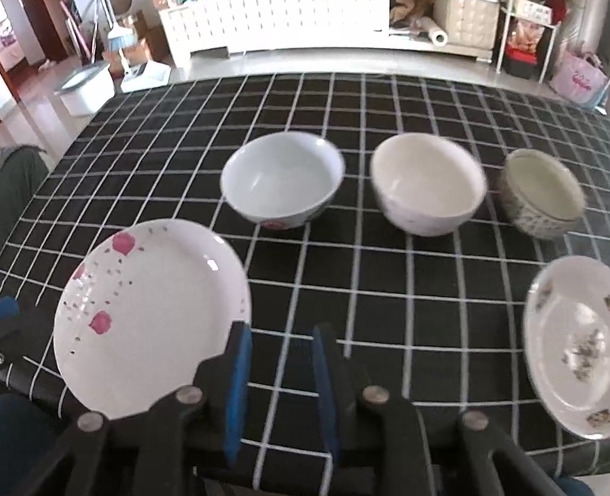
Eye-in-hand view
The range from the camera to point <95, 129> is 49.7 centimeters.
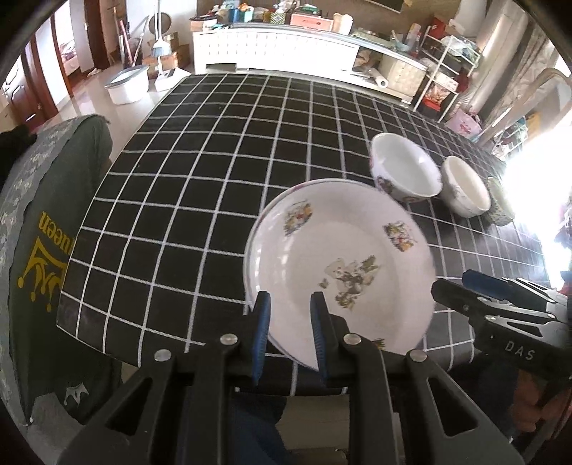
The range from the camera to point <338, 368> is 6.5 centimeters.
